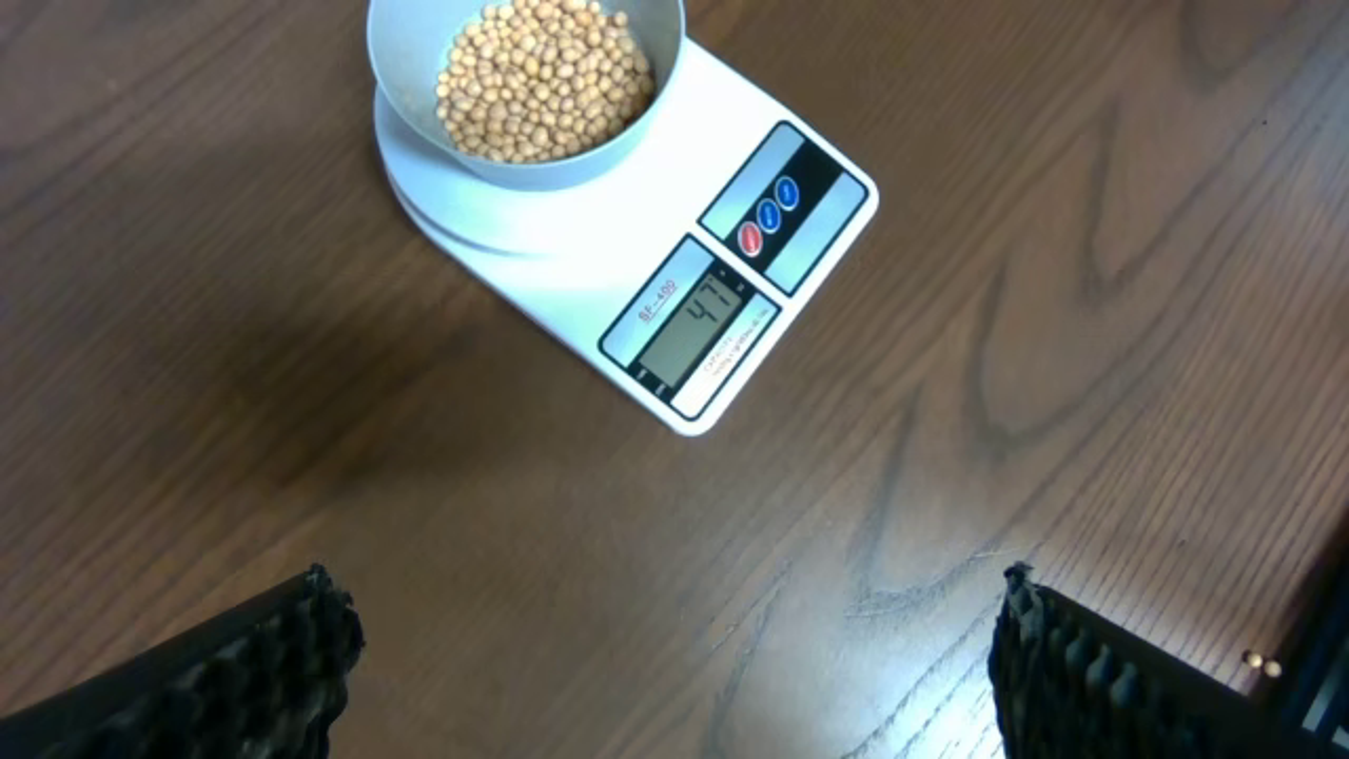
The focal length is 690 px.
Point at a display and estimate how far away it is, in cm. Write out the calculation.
Pixel: (696, 325)
Opposite edges: (656, 374), (725, 286)
Apparent size = √((725 - 656)² + (374 - 286)²) = 112 px
Actual size ≈ 5.1 cm
Depth = focal length × actual size / apparent size = 690 × 5.1 / 112 = 31.4 cm
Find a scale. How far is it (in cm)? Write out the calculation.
Pixel: (662, 262)
Opposite edges: (512, 302), (705, 52)
Apparent size = √((705 - 512)² + (302 - 52)²) = 316 px
Actual size ≈ 15.2 cm
Depth = focal length × actual size / apparent size = 690 × 15.2 / 316 = 33.2 cm
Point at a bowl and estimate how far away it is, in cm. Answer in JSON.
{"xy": [418, 45], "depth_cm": 27.8}
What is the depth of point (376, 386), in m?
0.313
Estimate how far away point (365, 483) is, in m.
0.304
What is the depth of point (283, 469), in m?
0.304
